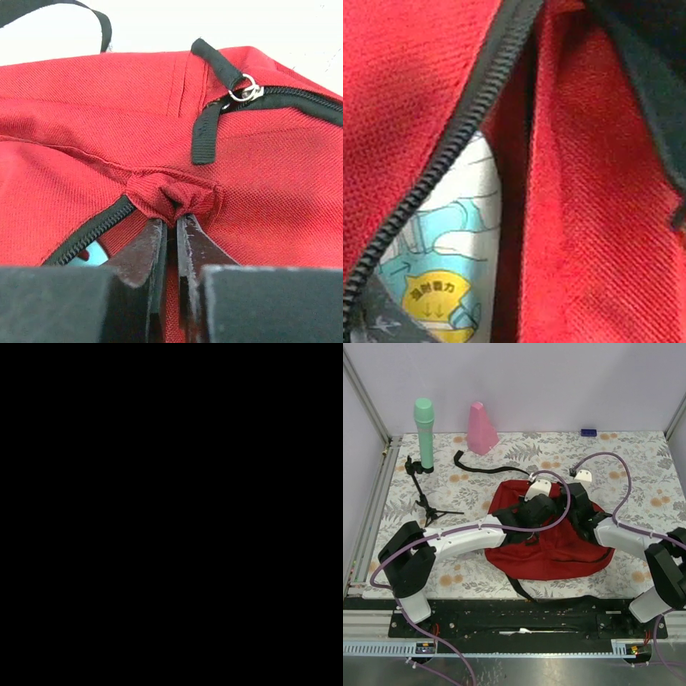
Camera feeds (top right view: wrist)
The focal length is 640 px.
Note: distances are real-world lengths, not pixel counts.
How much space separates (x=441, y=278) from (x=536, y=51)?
0.060 meters

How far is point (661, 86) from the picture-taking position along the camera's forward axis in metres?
0.147

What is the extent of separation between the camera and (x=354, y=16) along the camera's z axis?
0.394 ft

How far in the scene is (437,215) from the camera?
15.1cm

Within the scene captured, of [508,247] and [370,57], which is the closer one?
[370,57]

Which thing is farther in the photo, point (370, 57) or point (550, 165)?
point (550, 165)

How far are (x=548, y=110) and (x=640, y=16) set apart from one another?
0.030 m

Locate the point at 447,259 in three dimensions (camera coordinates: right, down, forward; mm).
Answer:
(-16, 21, 151)

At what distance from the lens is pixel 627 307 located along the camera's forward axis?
6.42 inches

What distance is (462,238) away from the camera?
0.153m

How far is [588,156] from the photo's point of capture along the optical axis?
167 mm

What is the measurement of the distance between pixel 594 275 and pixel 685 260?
2.0 centimetres

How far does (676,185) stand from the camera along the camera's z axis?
139 millimetres

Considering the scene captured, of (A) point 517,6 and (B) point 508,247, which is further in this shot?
(B) point 508,247

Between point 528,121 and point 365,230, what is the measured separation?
66 mm

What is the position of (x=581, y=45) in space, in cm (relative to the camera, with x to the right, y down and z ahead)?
(1.5, -3.1, 16.8)

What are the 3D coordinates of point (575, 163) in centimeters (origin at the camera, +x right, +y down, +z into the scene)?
(1.4, -0.2, 16.6)

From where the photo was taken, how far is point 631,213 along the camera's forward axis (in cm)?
16.5

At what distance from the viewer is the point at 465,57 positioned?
0.408ft

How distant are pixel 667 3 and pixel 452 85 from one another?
0.048 metres

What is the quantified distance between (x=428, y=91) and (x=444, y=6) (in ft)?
0.060
